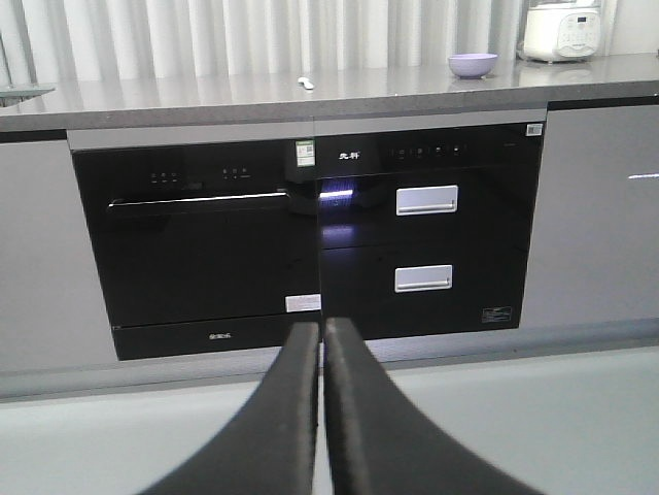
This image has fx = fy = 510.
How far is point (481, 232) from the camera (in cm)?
140.9
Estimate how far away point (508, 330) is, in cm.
155.4
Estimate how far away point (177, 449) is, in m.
1.310
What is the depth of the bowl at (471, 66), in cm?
134.0
